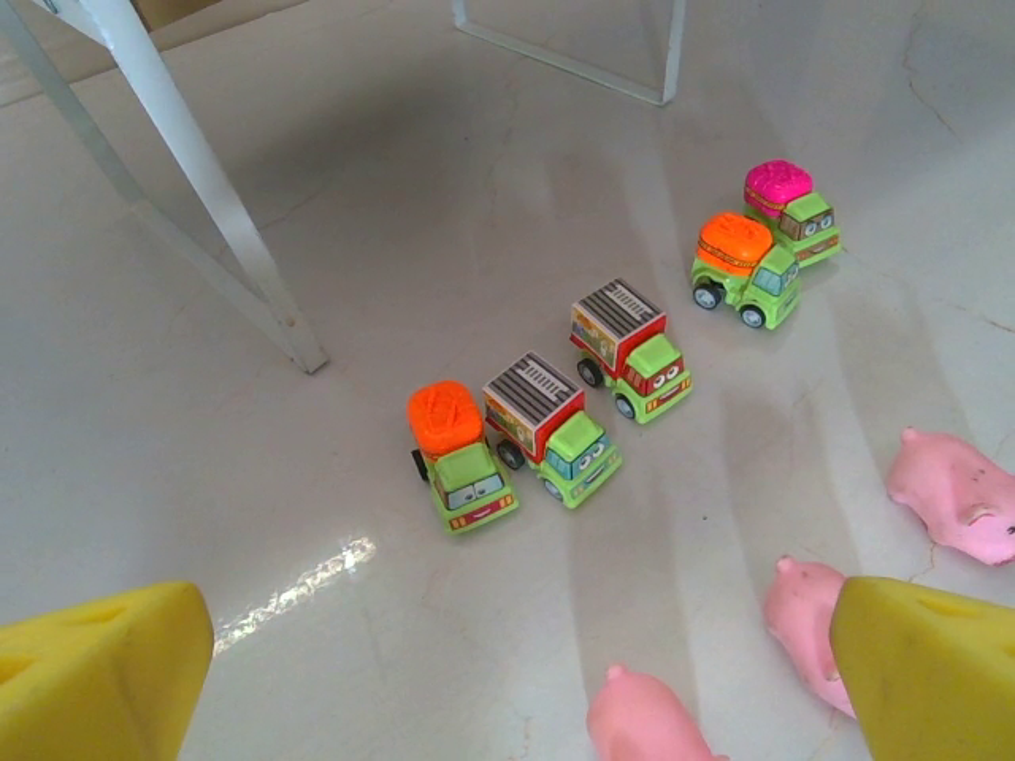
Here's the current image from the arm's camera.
Query: Because of the orange-topped truck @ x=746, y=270, which side of the frame is the safe lane, right or left?
Result: left
Query: To centre the orange-topped truck by trimming the frame, which side should I trim, right or left?
Result: left
